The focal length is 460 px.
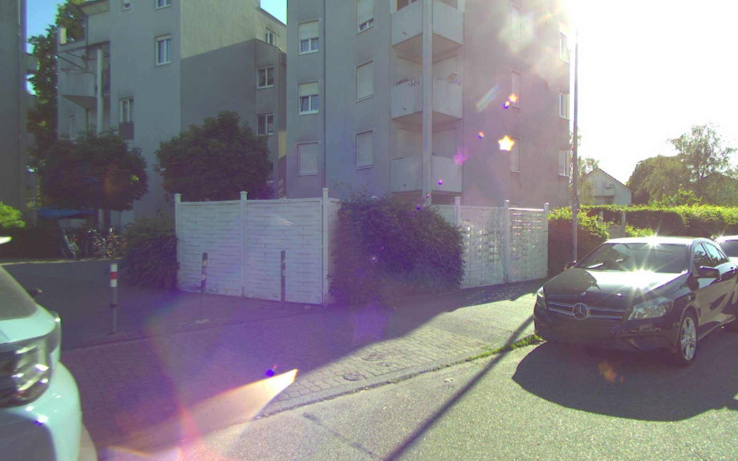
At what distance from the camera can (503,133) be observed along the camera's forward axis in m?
18.8

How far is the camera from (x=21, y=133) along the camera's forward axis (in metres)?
34.1

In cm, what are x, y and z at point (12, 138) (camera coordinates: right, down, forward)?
(-2481, -619, 3362)

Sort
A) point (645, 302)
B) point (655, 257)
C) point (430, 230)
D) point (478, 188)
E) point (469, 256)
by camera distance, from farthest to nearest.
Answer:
point (478, 188)
point (469, 256)
point (430, 230)
point (655, 257)
point (645, 302)

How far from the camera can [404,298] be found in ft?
29.1

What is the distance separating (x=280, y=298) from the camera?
27.4 ft

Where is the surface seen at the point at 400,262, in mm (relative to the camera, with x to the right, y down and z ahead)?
(596, 576, 8676)

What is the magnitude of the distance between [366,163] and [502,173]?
5604mm

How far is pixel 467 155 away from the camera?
1747 cm

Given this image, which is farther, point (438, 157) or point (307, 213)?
point (438, 157)

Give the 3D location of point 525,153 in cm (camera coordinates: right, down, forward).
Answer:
(682, -324, 1989)

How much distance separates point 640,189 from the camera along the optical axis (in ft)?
233

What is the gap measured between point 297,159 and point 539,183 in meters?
11.1

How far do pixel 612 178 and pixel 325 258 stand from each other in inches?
2929

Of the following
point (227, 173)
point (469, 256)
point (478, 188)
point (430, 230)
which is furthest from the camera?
point (478, 188)

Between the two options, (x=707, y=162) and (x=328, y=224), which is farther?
(x=707, y=162)

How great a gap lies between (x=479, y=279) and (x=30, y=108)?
38360mm

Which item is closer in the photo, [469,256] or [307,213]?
[307,213]

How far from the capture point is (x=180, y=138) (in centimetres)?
1581

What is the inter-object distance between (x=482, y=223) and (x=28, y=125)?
43.0 m

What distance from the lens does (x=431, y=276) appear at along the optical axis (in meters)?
9.23

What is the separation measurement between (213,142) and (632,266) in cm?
1283

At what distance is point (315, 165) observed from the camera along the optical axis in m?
21.5
